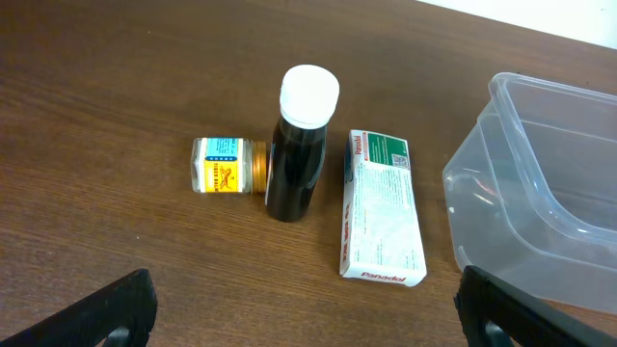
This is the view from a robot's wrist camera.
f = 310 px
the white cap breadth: 29 millimetres
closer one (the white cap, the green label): the white cap
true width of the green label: 33 millimetres
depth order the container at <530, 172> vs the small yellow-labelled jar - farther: the small yellow-labelled jar
